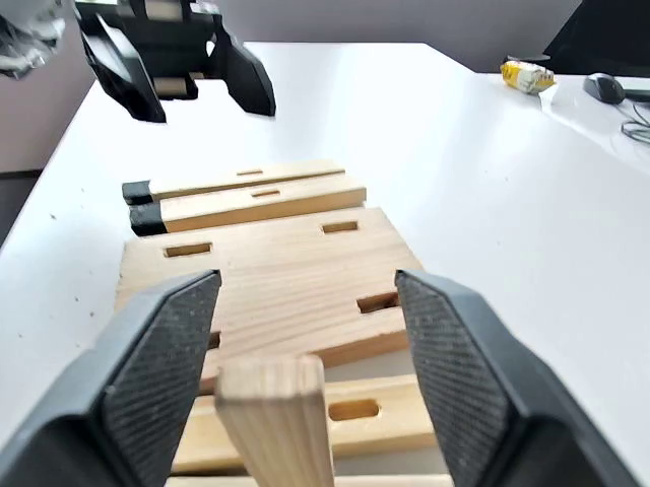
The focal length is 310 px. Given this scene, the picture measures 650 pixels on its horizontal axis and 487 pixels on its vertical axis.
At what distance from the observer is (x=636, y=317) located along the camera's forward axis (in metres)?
0.252

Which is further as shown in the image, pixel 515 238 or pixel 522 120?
pixel 522 120

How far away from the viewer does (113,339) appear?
62 mm

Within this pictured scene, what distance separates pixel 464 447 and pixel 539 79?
77.4cm

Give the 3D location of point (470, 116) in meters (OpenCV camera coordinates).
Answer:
(0.256, -0.248, 0.527)

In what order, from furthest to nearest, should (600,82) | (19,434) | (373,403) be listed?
(600,82), (373,403), (19,434)

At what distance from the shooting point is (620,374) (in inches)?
8.51

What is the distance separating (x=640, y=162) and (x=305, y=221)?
0.525 metres

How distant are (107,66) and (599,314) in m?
0.382

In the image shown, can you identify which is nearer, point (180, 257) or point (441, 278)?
point (441, 278)

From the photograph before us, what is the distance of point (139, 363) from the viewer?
0.197ft

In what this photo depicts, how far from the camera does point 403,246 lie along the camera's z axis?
0.860 ft

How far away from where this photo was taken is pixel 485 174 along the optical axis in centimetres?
40.1

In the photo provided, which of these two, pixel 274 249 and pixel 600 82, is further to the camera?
pixel 600 82

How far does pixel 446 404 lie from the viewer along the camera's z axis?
2.76 inches

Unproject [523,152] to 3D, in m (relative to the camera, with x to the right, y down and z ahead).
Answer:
(0.293, -0.158, 0.447)

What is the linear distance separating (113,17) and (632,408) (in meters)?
0.417

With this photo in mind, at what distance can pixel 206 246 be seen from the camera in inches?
10.03

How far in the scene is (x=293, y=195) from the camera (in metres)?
0.306

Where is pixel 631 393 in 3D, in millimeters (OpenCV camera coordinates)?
(212, 90, 207)

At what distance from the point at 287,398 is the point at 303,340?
12.5 cm

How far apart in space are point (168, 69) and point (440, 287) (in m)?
0.237

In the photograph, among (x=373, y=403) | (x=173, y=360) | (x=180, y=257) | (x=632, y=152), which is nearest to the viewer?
(x=173, y=360)
